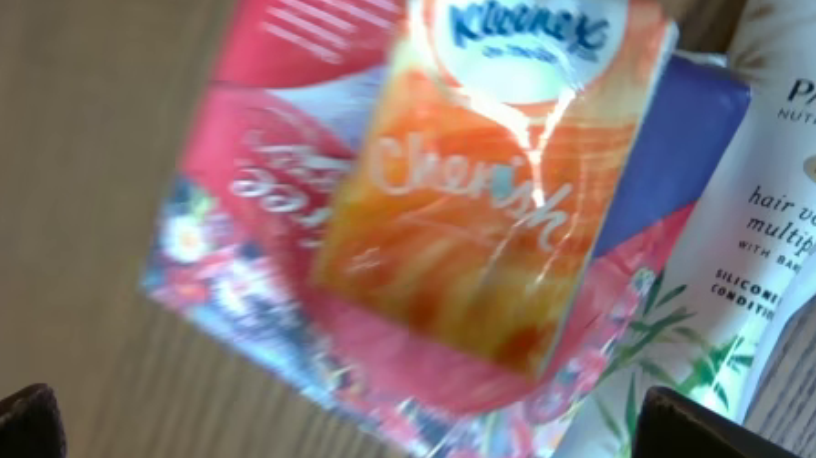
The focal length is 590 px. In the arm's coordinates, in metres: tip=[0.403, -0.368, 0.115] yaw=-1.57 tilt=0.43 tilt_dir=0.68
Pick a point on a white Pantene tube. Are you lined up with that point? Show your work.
White Pantene tube: at (815, 132)
Where the gripper would land: (402, 329)
Offset right in the image ≈ 0.092 m
Offset up in the image ≈ 0.047 m
Image right, in the arm's axes = (cos(yaw), sin(yaw)) = (cos(-1.57), sin(-1.57)) = (0.001, -1.000)
Image up, in the arm's axes = (-sin(yaw), cos(yaw)) = (1.000, 0.001)
Move = offset right · image right + offset up · image up = 0.092 · (0.001, -1.000) + 0.047 · (1.000, 0.001) = (0.047, -0.092) m
New position = tip + move = (0.403, -0.368) + (0.047, -0.092) = (0.450, -0.460) m
Distance to move = √(0.047² + (-0.092)²) = 0.103 m
Lined up (within 0.02 m)? 0.103 ≥ 0.02, so no
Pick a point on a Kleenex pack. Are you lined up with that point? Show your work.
Kleenex pack: at (486, 196)
Where the gripper would land: (402, 329)
Offset right in the image ≈ 0.019 m
Offset up in the image ≈ 0.033 m
Image right, in the arm's axes = (cos(yaw), sin(yaw)) = (cos(-1.57), sin(-1.57)) = (0.001, -1.000)
Image up, in the arm's axes = (-sin(yaw), cos(yaw)) = (1.000, 0.001)
Move = offset right · image right + offset up · image up = 0.019 · (0.001, -1.000) + 0.033 · (1.000, 0.001) = (0.033, -0.019) m
New position = tip + move = (0.403, -0.368) + (0.033, -0.019) = (0.436, -0.387) m
Distance to move = √(0.033² + (-0.019)²) = 0.038 m
Lined up (within 0.02 m)? 0.038 ≥ 0.02, so no
